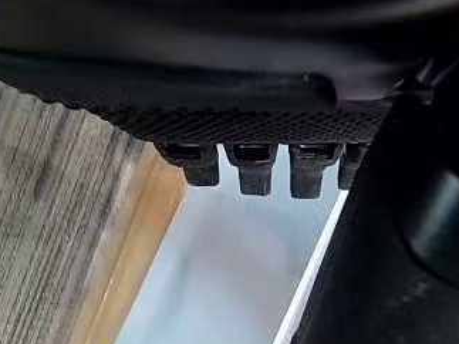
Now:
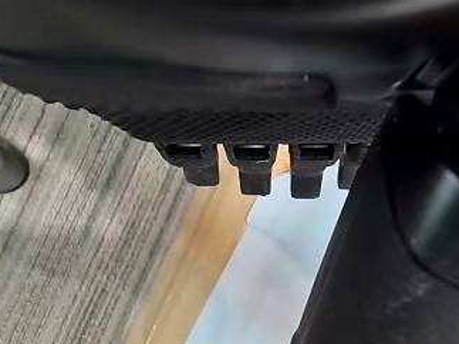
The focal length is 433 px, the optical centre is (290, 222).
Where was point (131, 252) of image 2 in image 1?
[82, 213]
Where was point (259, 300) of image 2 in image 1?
[200, 244]
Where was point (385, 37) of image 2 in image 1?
on the gripper
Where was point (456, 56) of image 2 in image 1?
on the gripper
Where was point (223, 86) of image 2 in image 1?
on the gripper
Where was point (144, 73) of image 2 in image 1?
on the gripper
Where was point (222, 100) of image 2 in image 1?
on the gripper
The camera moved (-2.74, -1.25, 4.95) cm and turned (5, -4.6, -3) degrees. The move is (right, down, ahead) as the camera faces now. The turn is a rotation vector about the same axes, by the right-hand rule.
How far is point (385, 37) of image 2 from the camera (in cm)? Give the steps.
In image 1: it moves with the camera, so can't triangulate
Estimated depth ≈ 5.1 cm
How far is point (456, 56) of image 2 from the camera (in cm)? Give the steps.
In image 1: it moves with the camera, so can't triangulate
Estimated depth ≈ 5.4 cm
